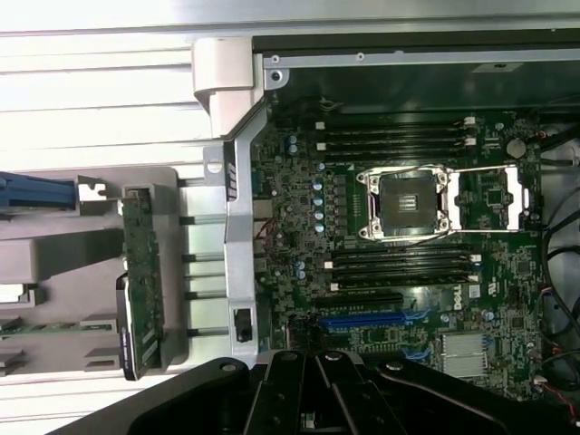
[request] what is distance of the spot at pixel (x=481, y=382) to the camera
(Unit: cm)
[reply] 36.9 centimetres
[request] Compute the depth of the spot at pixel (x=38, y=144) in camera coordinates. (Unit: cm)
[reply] 36.9 centimetres
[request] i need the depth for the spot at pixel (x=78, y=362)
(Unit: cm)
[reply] 36.8 centimetres
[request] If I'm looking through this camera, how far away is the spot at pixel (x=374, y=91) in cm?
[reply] 27.9 centimetres
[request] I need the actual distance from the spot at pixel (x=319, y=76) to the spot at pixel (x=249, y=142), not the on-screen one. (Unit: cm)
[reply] 6.3 centimetres
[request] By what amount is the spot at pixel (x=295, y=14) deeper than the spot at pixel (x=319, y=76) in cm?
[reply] 13.9 centimetres
